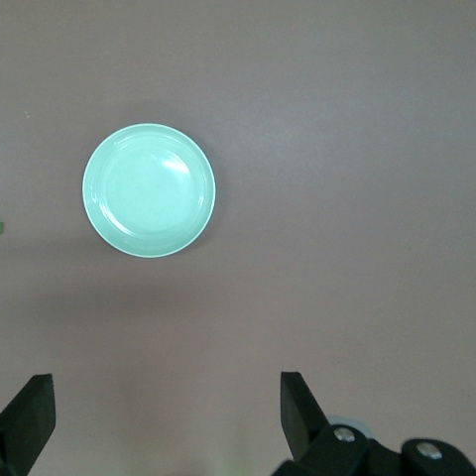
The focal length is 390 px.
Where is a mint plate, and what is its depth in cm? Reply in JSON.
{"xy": [149, 191], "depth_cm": 59.3}
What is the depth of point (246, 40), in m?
0.556
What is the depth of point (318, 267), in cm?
60.6
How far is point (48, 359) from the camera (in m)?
0.642
